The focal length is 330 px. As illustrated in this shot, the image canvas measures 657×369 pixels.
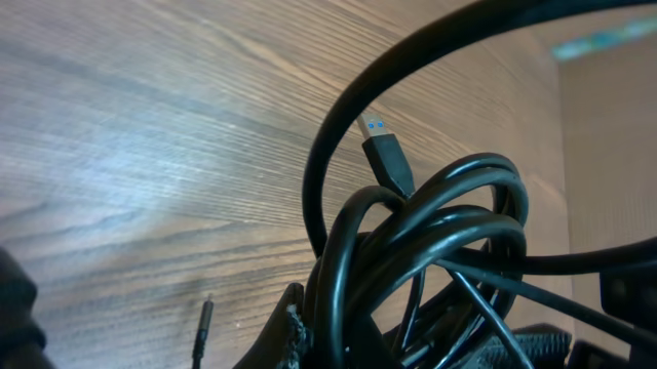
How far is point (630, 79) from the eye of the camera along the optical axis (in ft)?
2.639

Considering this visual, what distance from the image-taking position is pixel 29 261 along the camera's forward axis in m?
0.191

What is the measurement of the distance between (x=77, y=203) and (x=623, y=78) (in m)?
1.108

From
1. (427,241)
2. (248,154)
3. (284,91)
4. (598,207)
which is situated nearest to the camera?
(427,241)

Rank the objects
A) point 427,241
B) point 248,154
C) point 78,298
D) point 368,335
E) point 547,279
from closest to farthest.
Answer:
point 368,335, point 427,241, point 78,298, point 248,154, point 547,279

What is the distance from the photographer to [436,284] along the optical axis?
0.428 meters

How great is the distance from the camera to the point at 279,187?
0.305m

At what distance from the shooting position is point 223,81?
0.279 metres

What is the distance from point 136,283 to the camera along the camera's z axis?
22.5 centimetres

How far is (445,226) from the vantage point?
93 millimetres

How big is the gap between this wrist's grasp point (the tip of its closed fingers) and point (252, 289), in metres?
0.201

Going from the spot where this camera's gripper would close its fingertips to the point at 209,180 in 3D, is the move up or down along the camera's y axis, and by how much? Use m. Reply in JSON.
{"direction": "up", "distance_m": 0.037}

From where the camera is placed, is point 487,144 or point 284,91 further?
point 487,144

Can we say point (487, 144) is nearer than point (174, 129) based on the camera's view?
No

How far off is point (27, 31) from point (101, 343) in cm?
19.8

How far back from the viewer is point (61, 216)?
202 millimetres

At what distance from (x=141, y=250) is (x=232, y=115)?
126 mm

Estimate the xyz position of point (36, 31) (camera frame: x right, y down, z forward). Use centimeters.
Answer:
(-18.0, -9.4, 20.3)

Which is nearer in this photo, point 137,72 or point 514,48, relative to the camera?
point 137,72

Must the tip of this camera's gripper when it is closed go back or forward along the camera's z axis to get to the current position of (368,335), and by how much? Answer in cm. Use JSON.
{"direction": "back", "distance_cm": 3.1}

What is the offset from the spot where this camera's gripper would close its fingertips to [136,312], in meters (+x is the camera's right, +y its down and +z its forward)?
(-0.130, 0.052, 0.128)

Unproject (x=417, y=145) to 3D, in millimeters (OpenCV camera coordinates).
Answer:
(118, -54, 450)

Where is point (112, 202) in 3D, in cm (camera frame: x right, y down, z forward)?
(-14.4, 1.2, 22.0)

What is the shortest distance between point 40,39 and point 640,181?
1052 mm

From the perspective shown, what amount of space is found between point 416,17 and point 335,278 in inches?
19.49

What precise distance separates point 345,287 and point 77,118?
0.222 m

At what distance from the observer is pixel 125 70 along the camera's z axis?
0.232m
